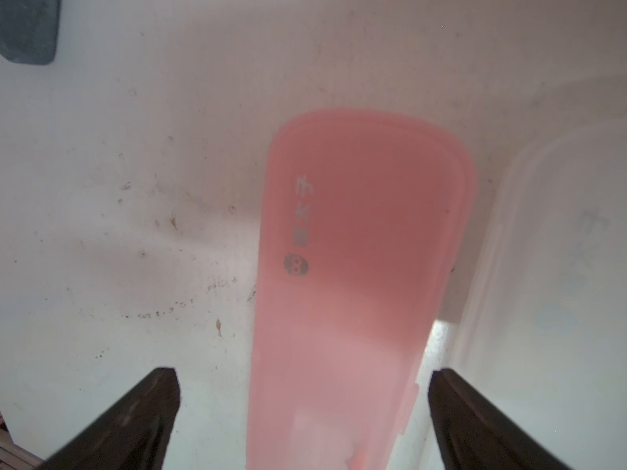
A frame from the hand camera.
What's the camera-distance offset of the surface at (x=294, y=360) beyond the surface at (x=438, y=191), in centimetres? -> Just about 4.4 cm.
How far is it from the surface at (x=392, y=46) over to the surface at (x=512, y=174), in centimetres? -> Estimated: 5.9 cm.
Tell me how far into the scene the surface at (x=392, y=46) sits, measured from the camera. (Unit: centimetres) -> Roughly 9.4 cm.
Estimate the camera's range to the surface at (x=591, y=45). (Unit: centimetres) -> Around 8.0 cm.
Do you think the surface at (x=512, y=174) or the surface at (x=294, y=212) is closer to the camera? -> It's the surface at (x=512, y=174).
